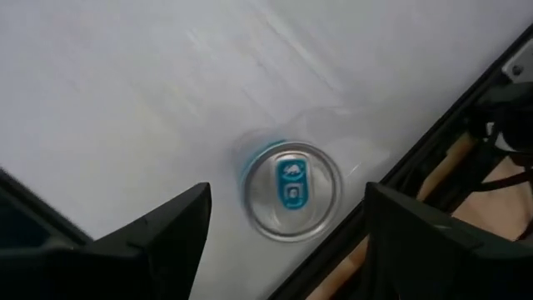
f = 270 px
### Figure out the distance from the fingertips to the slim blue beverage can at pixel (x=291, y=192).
3.0 centimetres

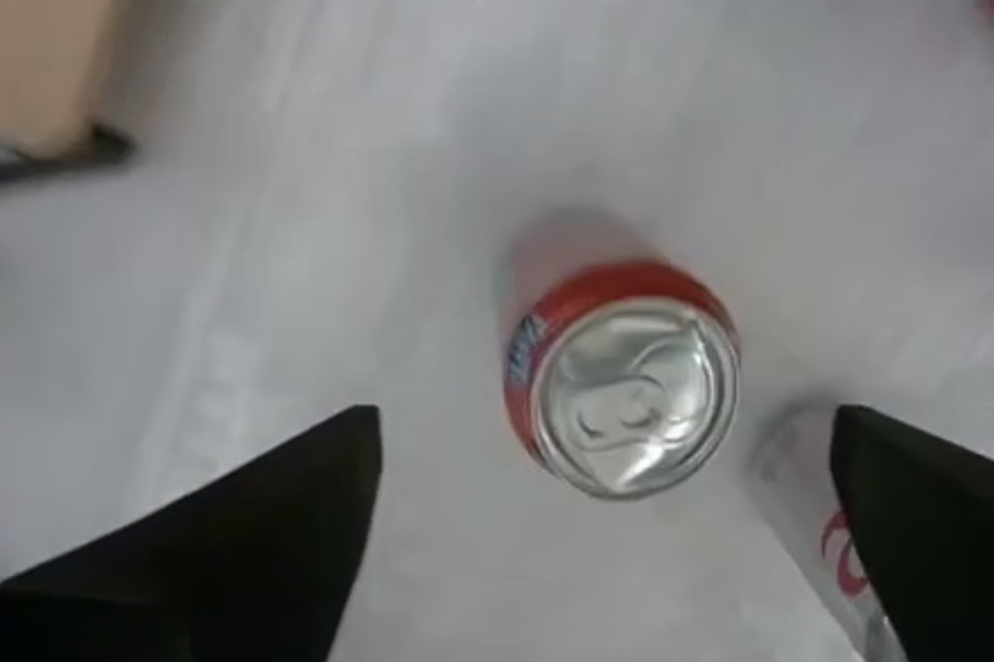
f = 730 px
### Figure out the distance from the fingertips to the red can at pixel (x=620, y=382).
5.9 centimetres

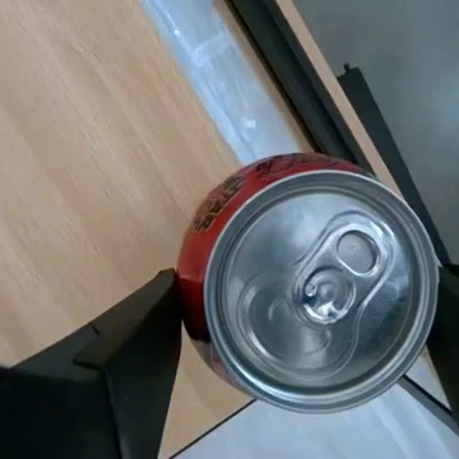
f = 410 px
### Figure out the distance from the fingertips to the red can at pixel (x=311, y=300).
1.4 centimetres

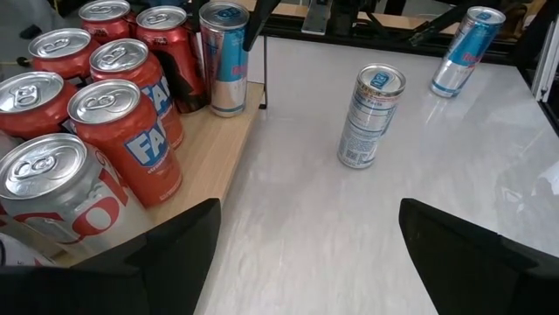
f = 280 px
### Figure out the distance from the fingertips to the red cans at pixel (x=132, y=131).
17.5 centimetres

